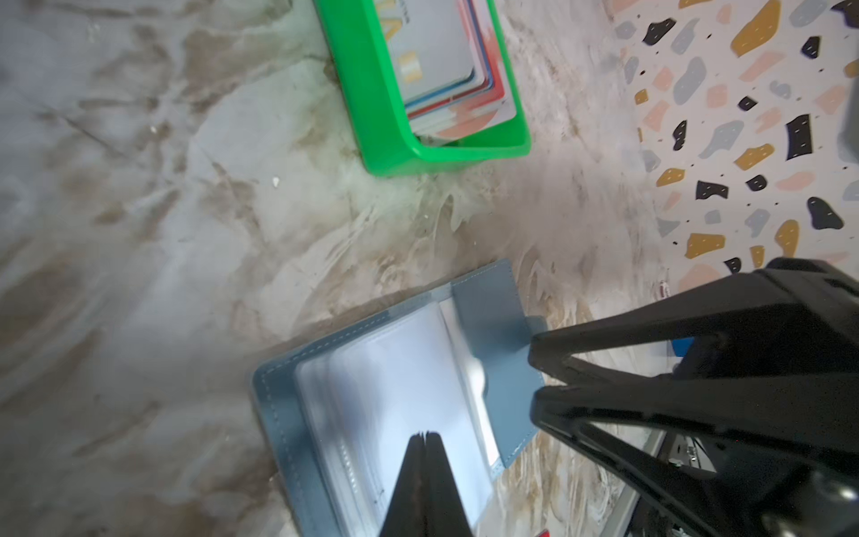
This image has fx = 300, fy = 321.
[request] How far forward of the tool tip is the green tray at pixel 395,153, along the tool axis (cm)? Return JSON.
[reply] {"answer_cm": 6.3}
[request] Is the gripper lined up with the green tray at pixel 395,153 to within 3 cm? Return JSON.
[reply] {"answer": false}
